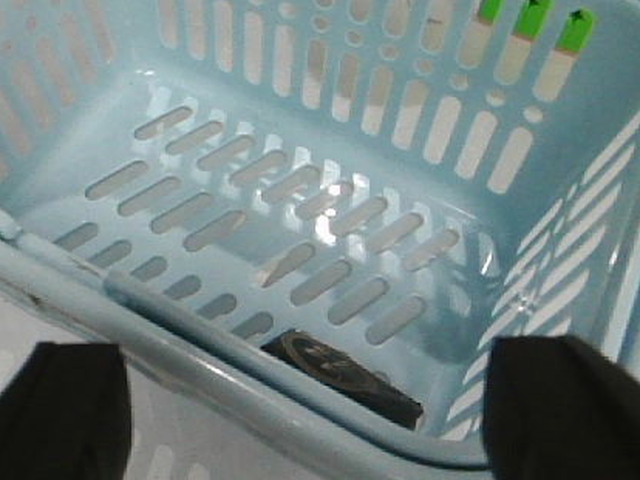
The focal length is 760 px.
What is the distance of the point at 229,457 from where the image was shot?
370 mm

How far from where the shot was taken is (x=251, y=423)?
19.9 cm

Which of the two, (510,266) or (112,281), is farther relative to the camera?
(510,266)

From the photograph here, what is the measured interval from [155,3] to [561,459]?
0.388 metres

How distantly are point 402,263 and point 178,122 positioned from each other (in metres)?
0.157

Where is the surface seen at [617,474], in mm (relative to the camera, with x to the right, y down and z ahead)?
(33, 26, 88)

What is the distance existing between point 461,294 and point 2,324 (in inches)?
9.46

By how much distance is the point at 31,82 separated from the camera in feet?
1.276

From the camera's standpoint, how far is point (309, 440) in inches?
7.55

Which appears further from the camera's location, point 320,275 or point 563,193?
point 320,275

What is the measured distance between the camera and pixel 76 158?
1.414ft

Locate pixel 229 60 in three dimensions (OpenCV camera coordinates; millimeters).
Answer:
(-52, -104, 434)

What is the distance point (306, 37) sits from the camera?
389 mm

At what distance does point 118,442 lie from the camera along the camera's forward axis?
10.6cm

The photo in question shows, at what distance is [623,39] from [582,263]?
0.099 meters

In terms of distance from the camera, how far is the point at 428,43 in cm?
36.2

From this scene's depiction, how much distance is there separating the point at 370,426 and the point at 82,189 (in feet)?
0.930

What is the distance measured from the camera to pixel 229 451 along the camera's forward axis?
1.219ft

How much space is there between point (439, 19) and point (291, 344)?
0.168 m

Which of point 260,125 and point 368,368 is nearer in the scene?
point 368,368

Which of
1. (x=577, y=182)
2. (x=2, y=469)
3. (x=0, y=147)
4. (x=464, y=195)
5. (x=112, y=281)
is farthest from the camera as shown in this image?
(x=464, y=195)

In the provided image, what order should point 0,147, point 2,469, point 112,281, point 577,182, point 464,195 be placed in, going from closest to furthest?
1. point 2,469
2. point 112,281
3. point 577,182
4. point 0,147
5. point 464,195

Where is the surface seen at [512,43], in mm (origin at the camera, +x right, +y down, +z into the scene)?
(85, -87, 337)
